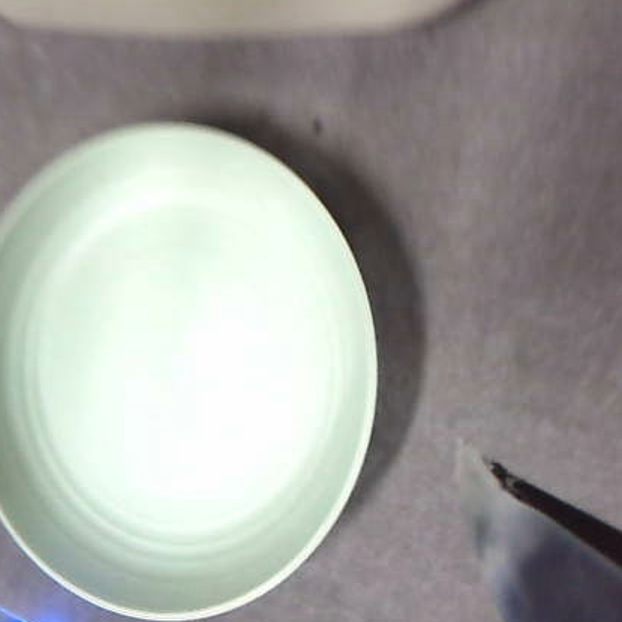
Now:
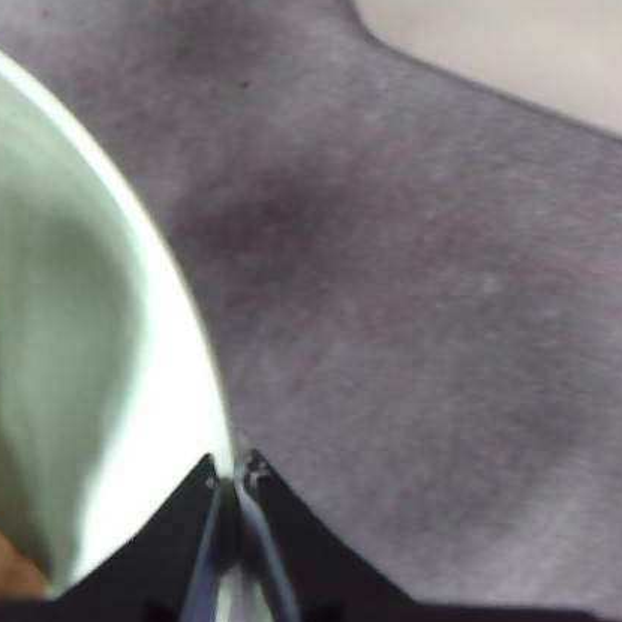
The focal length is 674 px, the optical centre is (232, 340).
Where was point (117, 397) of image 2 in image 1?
out of view
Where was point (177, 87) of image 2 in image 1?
out of view
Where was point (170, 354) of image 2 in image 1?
out of view
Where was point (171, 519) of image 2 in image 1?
on the gripper
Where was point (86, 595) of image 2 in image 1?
on the gripper
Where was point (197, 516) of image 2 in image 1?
on the gripper
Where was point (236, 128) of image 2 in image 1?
out of view
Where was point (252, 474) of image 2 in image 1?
on the gripper
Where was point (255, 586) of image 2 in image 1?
on the gripper
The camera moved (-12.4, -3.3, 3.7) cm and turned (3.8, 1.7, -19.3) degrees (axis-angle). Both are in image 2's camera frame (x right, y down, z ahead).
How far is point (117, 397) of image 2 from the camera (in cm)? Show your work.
In image 1: out of view, so can't triangulate
Estimated depth ≈ 15.3 cm
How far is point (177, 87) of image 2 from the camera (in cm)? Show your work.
In image 1: out of view, so can't triangulate
Estimated depth ≈ 34.9 cm
